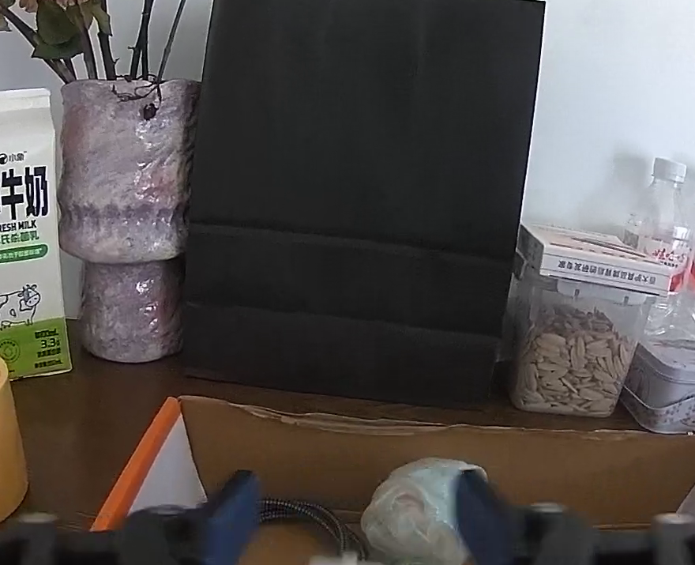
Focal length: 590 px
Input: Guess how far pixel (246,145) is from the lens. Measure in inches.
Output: 17.0 inches
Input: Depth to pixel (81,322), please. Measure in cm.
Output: 49.0 centimeters
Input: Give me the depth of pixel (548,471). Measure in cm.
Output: 30.1 centimeters
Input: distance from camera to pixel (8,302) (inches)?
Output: 16.0 inches
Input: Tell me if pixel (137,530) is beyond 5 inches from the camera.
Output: no
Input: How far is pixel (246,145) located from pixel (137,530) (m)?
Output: 0.376 meters
